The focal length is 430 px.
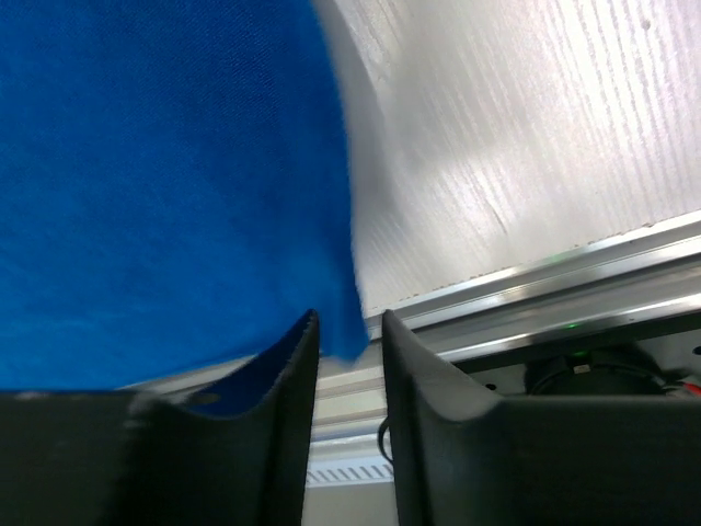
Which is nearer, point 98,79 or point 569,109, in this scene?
point 569,109

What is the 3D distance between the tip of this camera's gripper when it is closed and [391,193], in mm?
80

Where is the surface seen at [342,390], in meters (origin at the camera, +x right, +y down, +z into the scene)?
(-0.007, 0.090, 0.308)

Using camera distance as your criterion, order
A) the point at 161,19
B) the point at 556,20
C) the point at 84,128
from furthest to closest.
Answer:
the point at 84,128, the point at 161,19, the point at 556,20

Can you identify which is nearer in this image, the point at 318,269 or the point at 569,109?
the point at 569,109

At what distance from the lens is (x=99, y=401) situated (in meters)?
0.04

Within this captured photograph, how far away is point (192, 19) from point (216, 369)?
0.23 meters

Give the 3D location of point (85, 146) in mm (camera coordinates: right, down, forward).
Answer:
(-134, -60, 220)

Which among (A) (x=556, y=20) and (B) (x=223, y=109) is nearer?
(A) (x=556, y=20)

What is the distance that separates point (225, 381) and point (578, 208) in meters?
0.17

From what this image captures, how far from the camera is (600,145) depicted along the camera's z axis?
0.17 metres

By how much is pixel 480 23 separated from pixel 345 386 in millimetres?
232

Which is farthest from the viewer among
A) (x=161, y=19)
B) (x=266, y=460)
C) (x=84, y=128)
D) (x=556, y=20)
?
(x=84, y=128)

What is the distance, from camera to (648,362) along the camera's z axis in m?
0.21

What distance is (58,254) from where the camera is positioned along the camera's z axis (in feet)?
0.90

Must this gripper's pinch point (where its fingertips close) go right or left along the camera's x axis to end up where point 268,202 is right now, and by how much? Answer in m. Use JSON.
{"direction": "left", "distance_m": 0.040}

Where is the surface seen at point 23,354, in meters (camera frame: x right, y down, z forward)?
(-0.272, 0.075, 0.360)

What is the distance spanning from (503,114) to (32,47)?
207 mm

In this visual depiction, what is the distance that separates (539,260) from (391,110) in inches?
4.03

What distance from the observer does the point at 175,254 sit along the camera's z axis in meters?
0.25

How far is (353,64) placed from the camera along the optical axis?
6.90 inches

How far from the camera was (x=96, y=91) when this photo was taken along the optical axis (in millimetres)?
200

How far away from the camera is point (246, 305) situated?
268mm

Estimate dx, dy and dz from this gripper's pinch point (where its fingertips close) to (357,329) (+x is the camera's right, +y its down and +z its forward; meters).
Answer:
(0.005, 0.022, 0.113)

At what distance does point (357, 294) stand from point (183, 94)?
0.433 feet

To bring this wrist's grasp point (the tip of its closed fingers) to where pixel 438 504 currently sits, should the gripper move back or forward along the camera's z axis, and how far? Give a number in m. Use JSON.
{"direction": "back", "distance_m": 0.092}

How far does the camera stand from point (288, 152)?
20.1 centimetres
